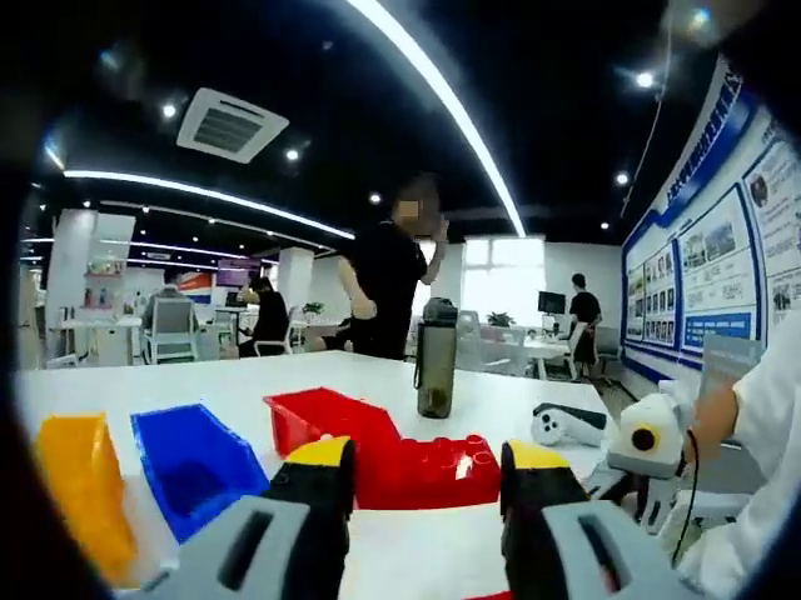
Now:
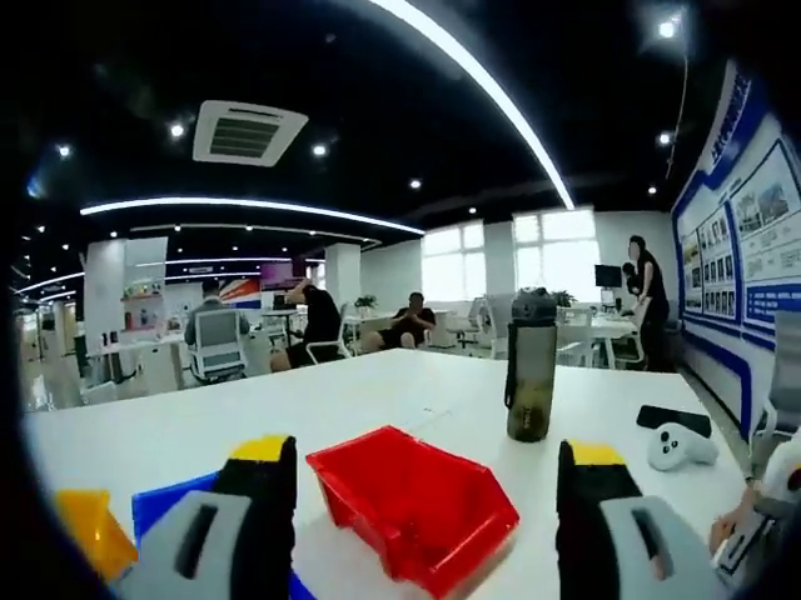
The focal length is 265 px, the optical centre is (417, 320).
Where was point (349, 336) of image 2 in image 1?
[294, 341]
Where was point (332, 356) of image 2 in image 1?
[278, 354]
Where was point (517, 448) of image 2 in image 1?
[424, 421]
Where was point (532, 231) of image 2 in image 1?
[482, 255]
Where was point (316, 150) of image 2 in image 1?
[289, 154]
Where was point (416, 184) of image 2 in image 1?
[375, 198]
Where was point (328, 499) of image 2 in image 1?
[276, 428]
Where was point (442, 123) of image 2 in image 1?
[410, 144]
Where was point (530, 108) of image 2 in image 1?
[495, 139]
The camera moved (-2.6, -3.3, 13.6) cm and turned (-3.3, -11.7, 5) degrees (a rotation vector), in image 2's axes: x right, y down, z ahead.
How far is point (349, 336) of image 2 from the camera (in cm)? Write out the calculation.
In image 1: (294, 341)
Lens distortion: too large to triangulate
Depth ≈ 380.8 cm
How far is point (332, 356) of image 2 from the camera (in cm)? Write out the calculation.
In image 1: (278, 354)
Lens distortion: too large to triangulate
Depth ≈ 218.1 cm
